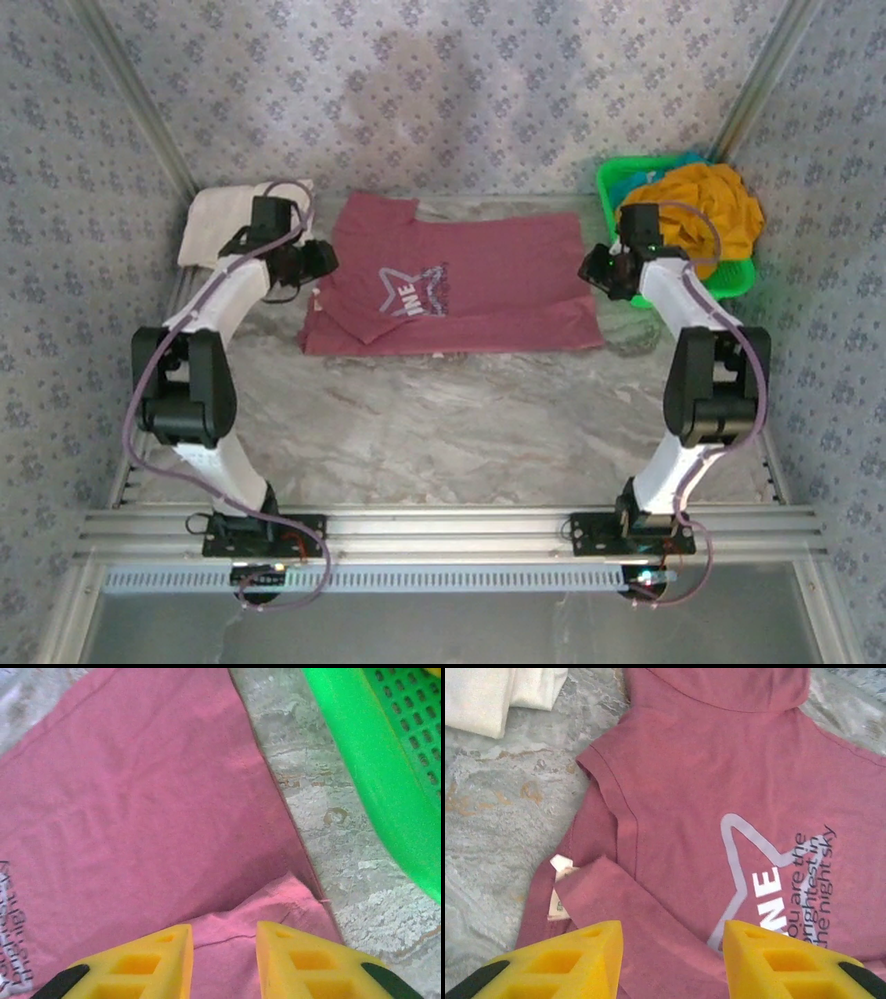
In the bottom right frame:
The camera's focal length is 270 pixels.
| the cream shirt at pixel (486, 696) sideways distance from gripper | left 11.6 cm |
| depth to the cream shirt at pixel (486, 696) | 16.6 cm |
